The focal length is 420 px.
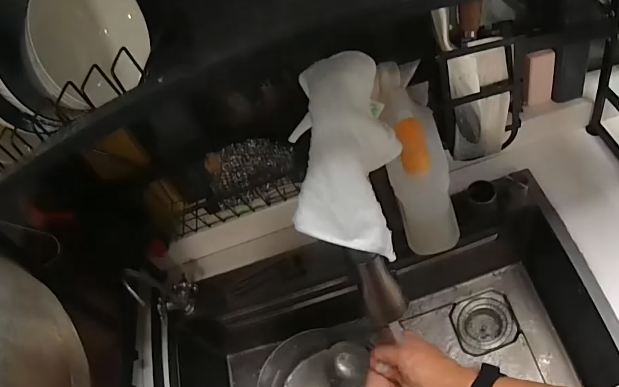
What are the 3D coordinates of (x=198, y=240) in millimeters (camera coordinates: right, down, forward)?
(-230, 94, 844)

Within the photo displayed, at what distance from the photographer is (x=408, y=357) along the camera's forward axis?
0.453 meters

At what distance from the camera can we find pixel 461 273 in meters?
0.994

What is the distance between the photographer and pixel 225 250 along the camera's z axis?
2.752 feet

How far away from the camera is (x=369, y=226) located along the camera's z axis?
0.337 metres

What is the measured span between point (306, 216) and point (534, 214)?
1.645 feet

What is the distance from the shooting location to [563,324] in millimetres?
640

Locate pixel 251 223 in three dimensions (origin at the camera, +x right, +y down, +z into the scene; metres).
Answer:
(-0.117, 0.059, 0.848)

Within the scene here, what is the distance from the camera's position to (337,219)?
33.9cm

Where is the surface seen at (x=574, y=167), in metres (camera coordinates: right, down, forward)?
(0.492, -0.053, 0.677)

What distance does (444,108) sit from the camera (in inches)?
21.98

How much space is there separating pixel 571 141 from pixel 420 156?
0.435 meters

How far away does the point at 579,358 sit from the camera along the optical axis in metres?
0.587

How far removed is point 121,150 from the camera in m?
0.601

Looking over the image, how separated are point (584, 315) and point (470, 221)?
0.249 m

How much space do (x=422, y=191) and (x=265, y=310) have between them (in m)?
0.401
